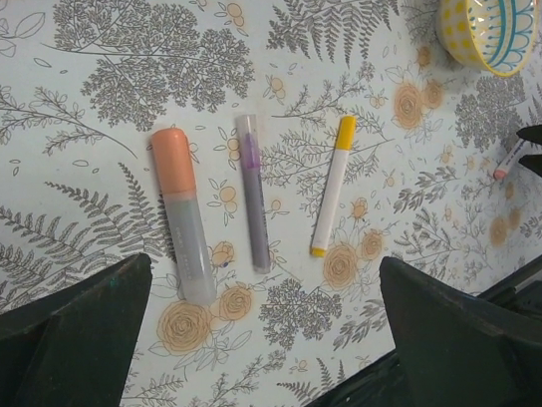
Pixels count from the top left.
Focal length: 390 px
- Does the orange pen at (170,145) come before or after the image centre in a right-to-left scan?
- After
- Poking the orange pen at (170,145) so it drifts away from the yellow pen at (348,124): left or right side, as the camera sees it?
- Right
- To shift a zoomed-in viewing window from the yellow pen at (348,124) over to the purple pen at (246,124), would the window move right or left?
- Left
